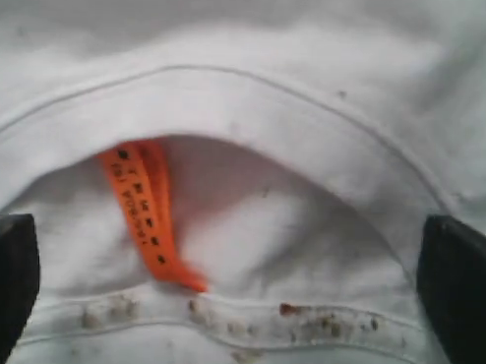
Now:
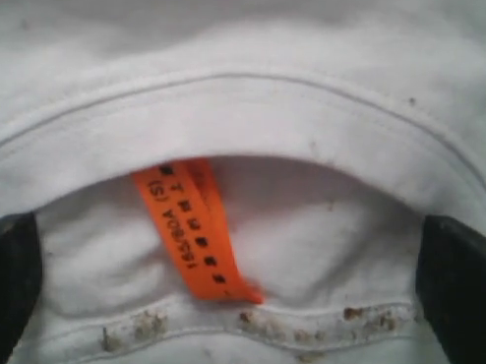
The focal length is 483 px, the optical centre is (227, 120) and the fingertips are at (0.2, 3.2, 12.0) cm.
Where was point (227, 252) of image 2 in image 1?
[168, 233]
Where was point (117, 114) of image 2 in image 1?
[89, 104]
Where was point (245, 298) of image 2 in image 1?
[187, 283]
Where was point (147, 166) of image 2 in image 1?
[109, 148]
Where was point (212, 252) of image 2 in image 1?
[156, 232]
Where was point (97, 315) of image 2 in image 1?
[79, 292]
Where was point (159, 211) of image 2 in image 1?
[120, 190]
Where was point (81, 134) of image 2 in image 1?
[60, 121]
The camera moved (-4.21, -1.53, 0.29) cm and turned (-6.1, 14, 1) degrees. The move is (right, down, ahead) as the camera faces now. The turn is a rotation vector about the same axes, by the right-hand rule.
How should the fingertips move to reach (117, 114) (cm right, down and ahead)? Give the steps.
Match in image 1: (89, 104)
Lens distortion: small
Without the rotation = (89, 104) rotated by (6.1, -14, -1) degrees = (-54, 51)
Disparity in x = -54 − 117 = -171 px
Pixels from centre = -54 − 227 = -281 px
Depth = (focal length × move right − pixels from centre × move ahead) / disparity = (483 × (-4.21) − (-281) × 0.29) / (-171) = (-2033.43 − (-81.49)) / (-171) = -1951.94 / (-171) = 11.4 cm
Right of the camera = (x − centre x) × depth / focal length = (117 − 227) × 11.4 / 483 = -2.6 cm
Down from the camera = (y − centre y) × depth / focal length = (114 − 120) × 11.4 / 483 = -0.1 cm
Offset = (right, down, depth) − fingertips = (-2.6, -0.1, 11.4) − (0.2, 3.2, 12.0) = (-2.8, -3.3, -0.6) cm
Between the fingers? no
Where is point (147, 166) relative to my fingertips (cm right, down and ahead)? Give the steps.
Match in image 1: (109, 148)
Lens distortion: small
Without the rotation = (109, 148) rotated by (6.1, -14, -1) degrees = (-27, 100)
Disparity in x = -27 − 147 = -174 px
Pixels from centre = -27 − 227 = -254 px
Depth = (focal length × move right − pixels from centre × move ahead) / disparity = (483 × (-4.21) − (-254) × 0.29) / (-174) = (-2033.43 − (-73.66)) / (-174) = -1959.77 / (-174) = 11.3 cm
Right of the camera = (x − centre x) × depth / focal length = (147 − 227) × 11.3 / 483 = -1.9 cm
Down from the camera = (y − centre y) × depth / focal length = (166 − 120) × 11.3 / 483 = 1.1 cm
Offset = (right, down, depth) − fingertips = (-1.9, 1.1, 11.3) − (0.2, 3.2, 12.0) = (-2.1, -2.1, -0.7) cm
Between the fingers? no
